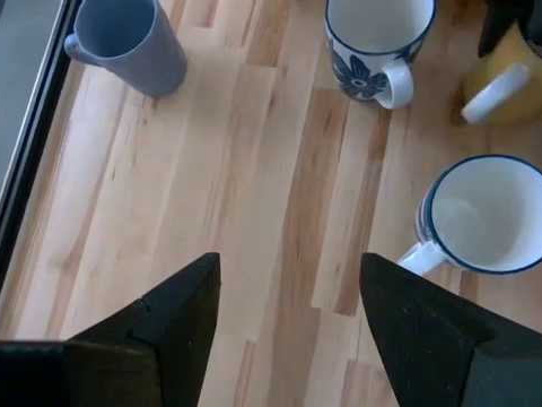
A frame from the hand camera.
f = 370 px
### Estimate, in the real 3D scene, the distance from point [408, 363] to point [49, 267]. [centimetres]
About 45.5 centimetres.

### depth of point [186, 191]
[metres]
Approximately 0.411 metres.

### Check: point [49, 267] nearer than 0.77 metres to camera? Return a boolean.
True

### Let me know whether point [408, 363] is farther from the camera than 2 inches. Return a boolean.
True

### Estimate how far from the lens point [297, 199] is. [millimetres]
About 388 millimetres from the camera.

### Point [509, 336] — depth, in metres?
0.062 metres or so.

